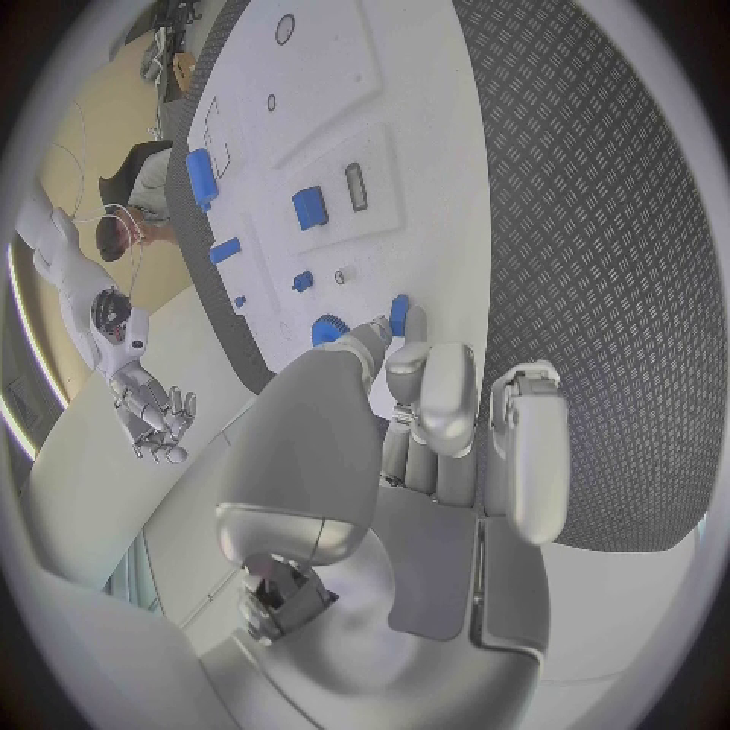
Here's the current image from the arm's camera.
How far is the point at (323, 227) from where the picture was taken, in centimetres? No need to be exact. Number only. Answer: 14
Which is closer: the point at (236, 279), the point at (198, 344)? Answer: point at (236, 279)
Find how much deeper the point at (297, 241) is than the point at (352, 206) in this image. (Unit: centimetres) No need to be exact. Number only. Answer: 4
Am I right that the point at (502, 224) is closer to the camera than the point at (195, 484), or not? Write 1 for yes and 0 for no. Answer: 1
